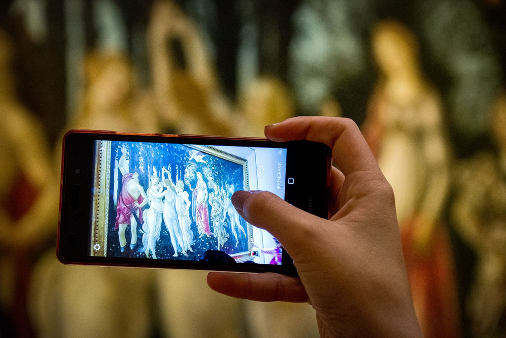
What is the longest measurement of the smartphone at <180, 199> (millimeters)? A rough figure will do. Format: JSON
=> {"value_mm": 141}
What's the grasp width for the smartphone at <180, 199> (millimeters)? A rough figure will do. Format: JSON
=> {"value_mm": 70}
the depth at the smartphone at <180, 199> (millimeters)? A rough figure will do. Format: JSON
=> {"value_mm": 193}
